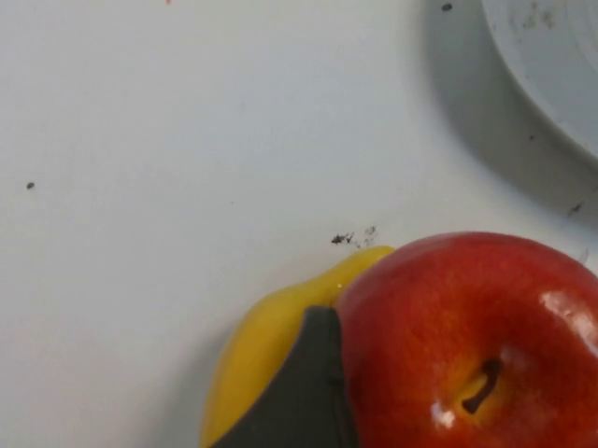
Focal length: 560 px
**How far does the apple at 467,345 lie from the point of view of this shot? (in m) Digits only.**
0.113

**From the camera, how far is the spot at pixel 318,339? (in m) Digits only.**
0.095

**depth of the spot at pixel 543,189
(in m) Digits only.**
0.195

